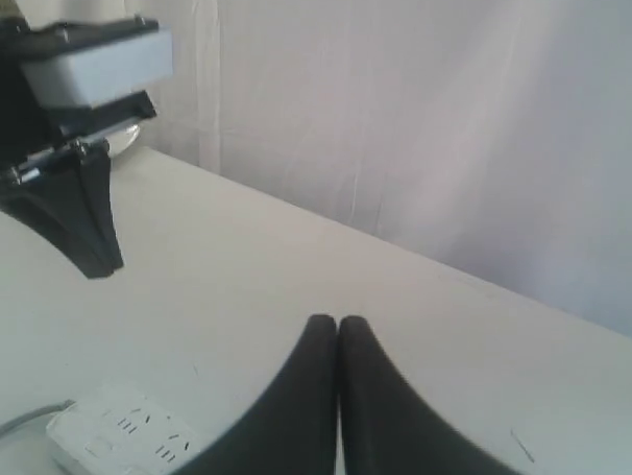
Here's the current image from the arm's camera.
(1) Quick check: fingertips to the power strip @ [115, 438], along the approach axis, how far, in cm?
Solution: 21.2
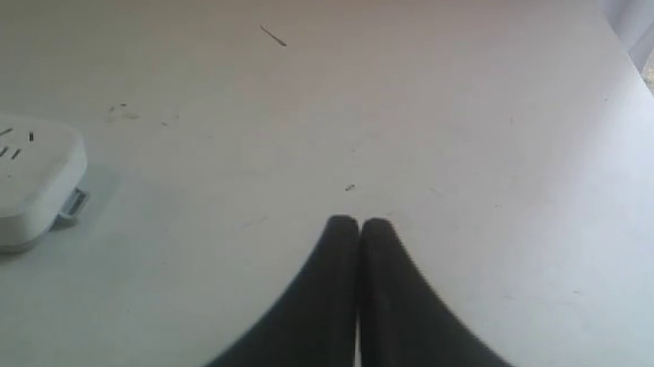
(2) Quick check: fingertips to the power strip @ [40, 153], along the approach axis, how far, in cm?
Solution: 15.3
